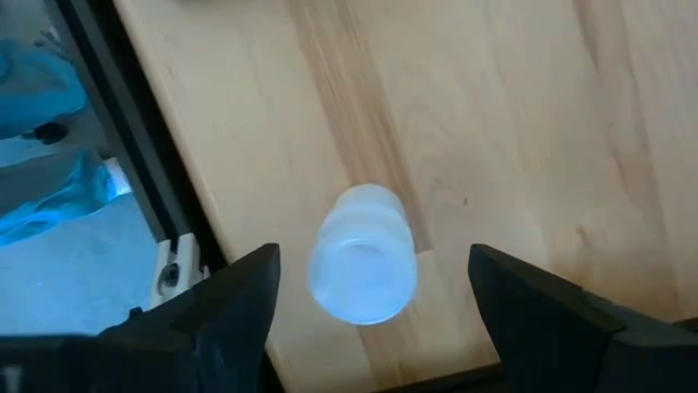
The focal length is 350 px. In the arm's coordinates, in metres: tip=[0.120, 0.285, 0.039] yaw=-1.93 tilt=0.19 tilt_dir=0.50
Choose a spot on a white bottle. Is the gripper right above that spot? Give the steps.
White bottle: pixel (362, 272)
Where the gripper would land: (381, 255)
Error right in the picture ≈ -0.005 m
Error up in the picture ≈ -0.002 m
Picture right, in the arm's axes = (cos(yaw), sin(yaw)) = (cos(-1.93), sin(-1.93)) = (-0.352, -0.936)
Picture up, in the arm's axes = (-sin(yaw), cos(yaw)) = (0.936, -0.352)
Move = error right × picture right + error up × picture up = -0.005 × (-0.352, -0.936) + (-0.002) × (0.936, -0.352) = (0.000, 0.005) m
New position = tip + move = (0.120, 0.285) + (0.000, 0.005) = (0.120, 0.290) m
Distance to move = √(0.000² + 0.005²) = 0.005 m
Lined up (within 0.02 m)? 0.005 < 0.02, so yes
